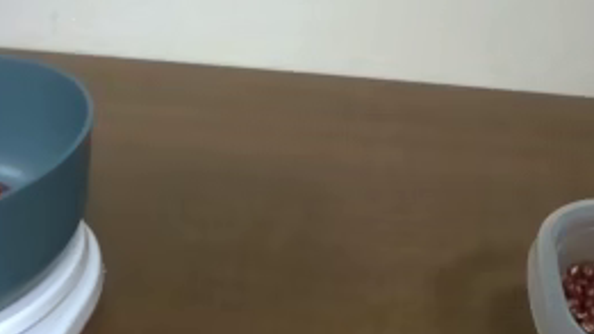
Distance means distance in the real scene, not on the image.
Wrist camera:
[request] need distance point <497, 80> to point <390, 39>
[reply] 9.5 centimeters
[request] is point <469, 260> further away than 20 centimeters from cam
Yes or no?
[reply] Yes
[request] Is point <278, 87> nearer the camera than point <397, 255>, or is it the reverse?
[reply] Point <397, 255>
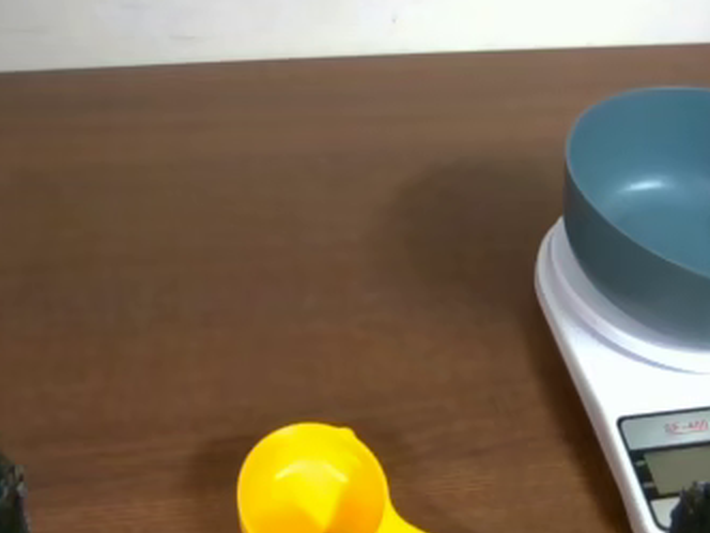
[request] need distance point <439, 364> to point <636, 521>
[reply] 12.6 centimeters
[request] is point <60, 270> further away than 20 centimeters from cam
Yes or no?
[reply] Yes
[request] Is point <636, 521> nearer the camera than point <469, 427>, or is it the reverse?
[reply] Point <636, 521>
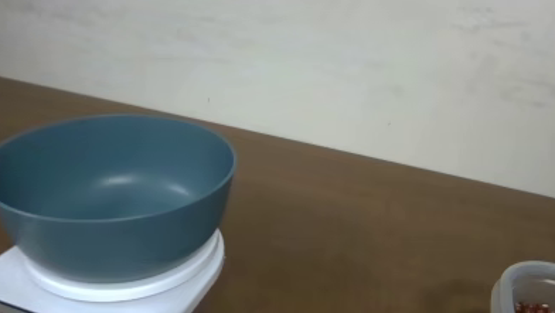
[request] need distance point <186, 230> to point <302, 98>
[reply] 37.9 centimeters
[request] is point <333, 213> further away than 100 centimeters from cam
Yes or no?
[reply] No
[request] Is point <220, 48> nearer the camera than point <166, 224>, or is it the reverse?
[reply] Point <166, 224>
